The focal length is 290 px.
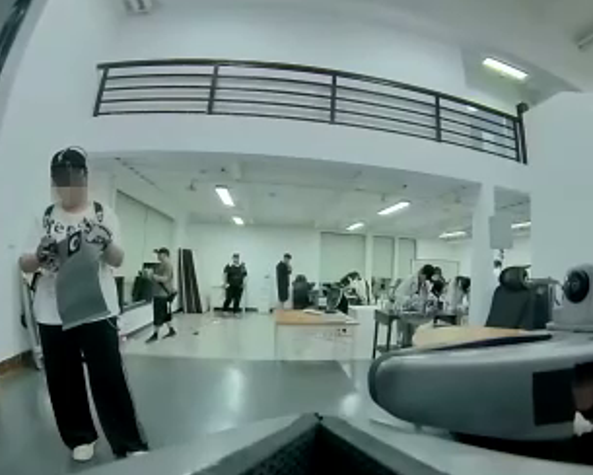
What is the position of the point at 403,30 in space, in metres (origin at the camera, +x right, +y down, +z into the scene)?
(1.630, -3.332, 4.065)

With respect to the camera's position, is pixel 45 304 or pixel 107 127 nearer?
pixel 45 304

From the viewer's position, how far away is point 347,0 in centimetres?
377.0

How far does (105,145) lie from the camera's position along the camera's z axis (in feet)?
10.73

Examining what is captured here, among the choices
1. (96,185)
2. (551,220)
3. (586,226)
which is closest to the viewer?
(586,226)

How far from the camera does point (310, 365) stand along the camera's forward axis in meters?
3.17

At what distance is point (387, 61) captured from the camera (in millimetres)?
3910

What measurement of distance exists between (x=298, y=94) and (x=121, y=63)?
245.2 cm

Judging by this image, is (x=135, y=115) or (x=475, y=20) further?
(x=475, y=20)

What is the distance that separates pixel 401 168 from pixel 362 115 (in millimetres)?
876

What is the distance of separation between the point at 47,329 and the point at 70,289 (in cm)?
45.7

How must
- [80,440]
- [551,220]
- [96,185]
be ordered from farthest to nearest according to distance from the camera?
1. [96,185]
2. [551,220]
3. [80,440]

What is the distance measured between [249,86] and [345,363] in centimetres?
366.0

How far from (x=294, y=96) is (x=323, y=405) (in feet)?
11.63

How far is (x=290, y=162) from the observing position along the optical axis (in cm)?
359.6

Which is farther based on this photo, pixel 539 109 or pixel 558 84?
pixel 558 84

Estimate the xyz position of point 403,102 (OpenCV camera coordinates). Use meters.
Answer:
(1.460, -1.916, 3.827)

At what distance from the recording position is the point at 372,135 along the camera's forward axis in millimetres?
3572

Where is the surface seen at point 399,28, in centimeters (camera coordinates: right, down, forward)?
(156.1, -334.5, 404.8)

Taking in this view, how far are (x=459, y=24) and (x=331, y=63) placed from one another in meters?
2.40

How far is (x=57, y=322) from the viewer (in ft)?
4.02

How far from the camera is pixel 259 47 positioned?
12.238 feet

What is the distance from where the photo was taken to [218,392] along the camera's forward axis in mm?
2314
